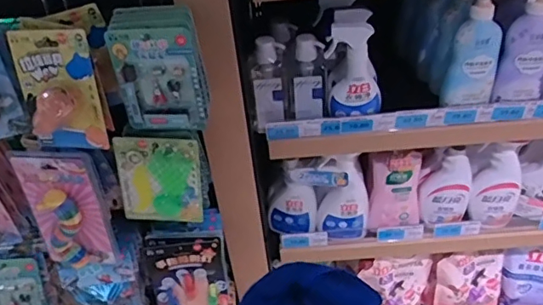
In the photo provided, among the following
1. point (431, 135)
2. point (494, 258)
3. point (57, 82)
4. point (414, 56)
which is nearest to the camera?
point (57, 82)

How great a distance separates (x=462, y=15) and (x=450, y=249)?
53.9cm

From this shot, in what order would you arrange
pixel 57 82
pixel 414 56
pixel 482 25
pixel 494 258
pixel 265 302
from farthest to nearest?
1. pixel 494 258
2. pixel 414 56
3. pixel 482 25
4. pixel 57 82
5. pixel 265 302

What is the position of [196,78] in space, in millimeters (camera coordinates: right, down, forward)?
(-96, -94, 671)

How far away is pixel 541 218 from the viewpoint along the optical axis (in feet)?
3.874

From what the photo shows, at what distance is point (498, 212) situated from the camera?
115.1 centimetres

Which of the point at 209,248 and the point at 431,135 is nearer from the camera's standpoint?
the point at 209,248

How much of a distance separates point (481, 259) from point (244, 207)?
0.667 metres

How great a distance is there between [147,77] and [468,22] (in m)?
0.532

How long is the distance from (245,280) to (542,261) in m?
0.785

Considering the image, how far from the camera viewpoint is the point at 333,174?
104.7 cm

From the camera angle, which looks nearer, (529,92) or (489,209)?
(529,92)

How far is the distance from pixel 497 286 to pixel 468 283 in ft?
0.297

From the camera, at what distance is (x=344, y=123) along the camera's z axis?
3.058ft

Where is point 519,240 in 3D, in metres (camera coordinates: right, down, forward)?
(0.569, 0.202, 1.201)

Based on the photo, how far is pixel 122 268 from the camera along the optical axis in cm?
88.9

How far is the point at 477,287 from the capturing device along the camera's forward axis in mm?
1312

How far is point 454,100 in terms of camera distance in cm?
93.1

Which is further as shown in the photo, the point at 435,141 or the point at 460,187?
the point at 460,187

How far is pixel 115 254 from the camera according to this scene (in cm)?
84.8

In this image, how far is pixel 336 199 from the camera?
1.096m

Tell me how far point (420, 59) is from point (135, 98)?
0.621 m

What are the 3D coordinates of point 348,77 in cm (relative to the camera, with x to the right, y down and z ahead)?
(13.1, -12.8, 88.9)
